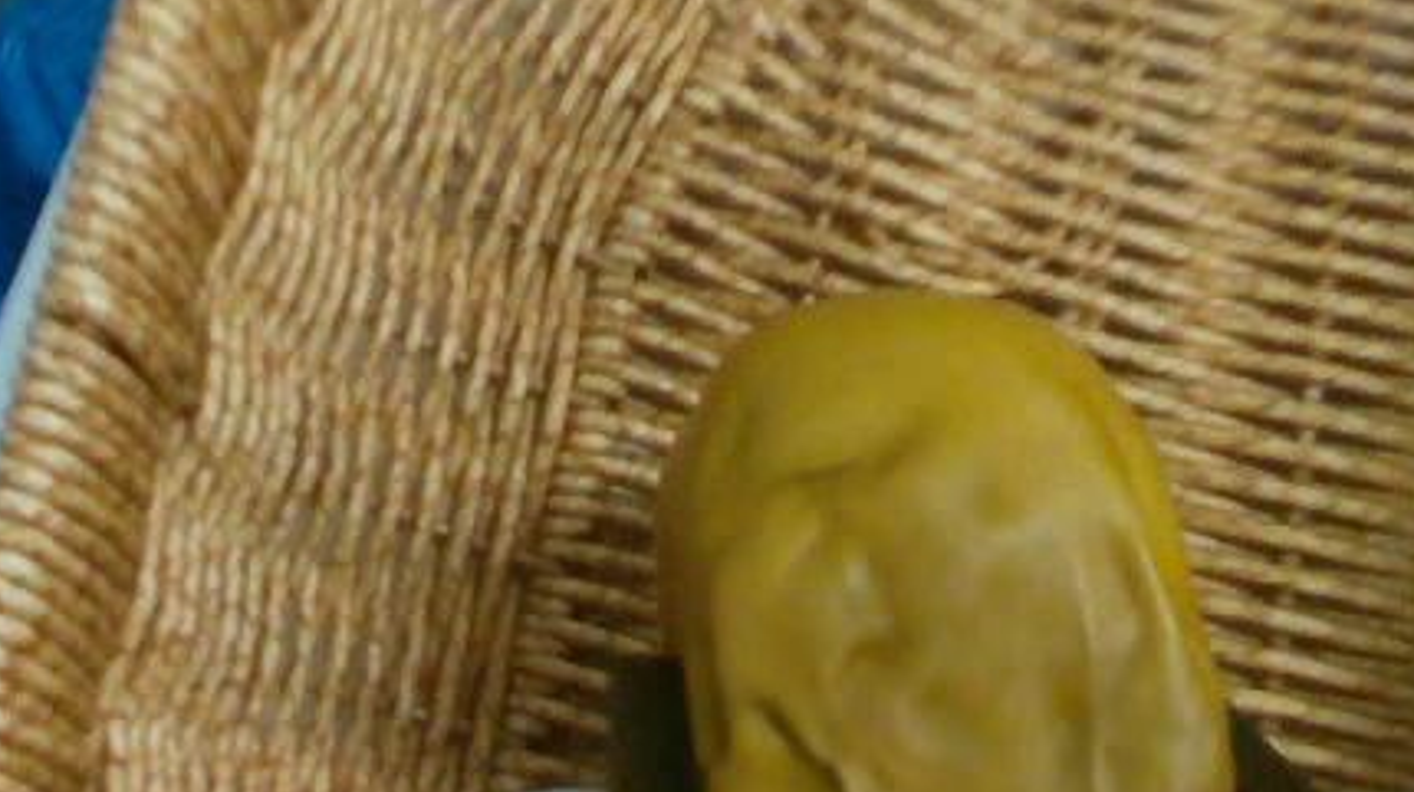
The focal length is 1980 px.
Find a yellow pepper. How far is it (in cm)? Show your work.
Position in the image: (961, 718)
Edges: (692, 715), (1208, 660)
Size in pixels = sqrt((1208 - 692)^2 + (715 - 660)^2) = 519 px
Physical size ≈ 4.0 cm
Distance from the camera = focal length * physical size / size in pixels = 1980 * 4.0 / 519 = 15.3 cm
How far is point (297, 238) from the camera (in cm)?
22.3
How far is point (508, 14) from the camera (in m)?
0.247
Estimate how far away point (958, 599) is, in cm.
15.3
